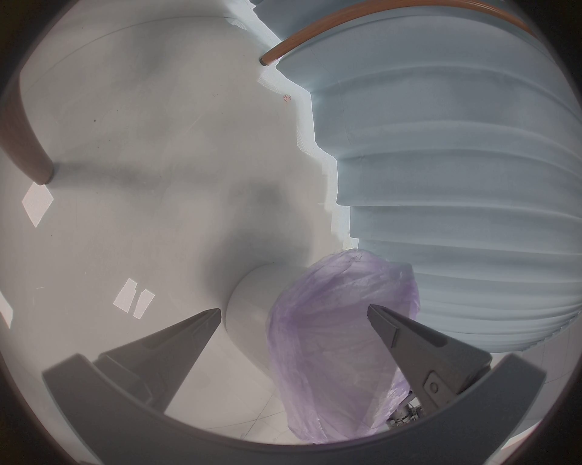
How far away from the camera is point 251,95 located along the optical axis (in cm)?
22.9

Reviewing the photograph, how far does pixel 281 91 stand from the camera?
28.6cm

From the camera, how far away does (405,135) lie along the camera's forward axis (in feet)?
0.88

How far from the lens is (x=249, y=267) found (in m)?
0.27

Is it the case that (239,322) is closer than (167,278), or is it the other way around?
(167,278)

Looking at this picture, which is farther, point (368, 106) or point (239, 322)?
point (368, 106)

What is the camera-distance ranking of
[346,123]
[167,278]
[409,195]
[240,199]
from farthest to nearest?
[409,195] > [346,123] > [240,199] > [167,278]

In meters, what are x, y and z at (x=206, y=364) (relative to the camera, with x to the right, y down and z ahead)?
(-0.140, 0.216, 0.191)

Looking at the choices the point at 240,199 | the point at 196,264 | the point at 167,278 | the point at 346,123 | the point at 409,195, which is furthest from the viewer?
the point at 409,195

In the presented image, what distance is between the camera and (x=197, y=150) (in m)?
0.18

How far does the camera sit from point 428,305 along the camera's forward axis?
74.2 cm

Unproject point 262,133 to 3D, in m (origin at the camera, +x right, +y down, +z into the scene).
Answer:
(-0.055, -0.190, 0.263)

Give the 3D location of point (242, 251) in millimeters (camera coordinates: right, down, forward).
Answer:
(-82, 31, 258)

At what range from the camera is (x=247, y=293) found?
218mm

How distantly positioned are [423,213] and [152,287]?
67.4 centimetres

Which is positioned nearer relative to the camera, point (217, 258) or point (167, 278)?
point (167, 278)

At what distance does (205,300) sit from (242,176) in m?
0.20

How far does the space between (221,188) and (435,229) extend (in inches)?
23.69

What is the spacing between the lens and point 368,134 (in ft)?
0.97

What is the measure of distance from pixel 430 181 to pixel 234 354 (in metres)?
0.60

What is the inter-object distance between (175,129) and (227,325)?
29.7cm

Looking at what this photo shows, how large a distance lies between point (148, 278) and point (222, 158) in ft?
0.62

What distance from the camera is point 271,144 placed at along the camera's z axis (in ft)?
0.93
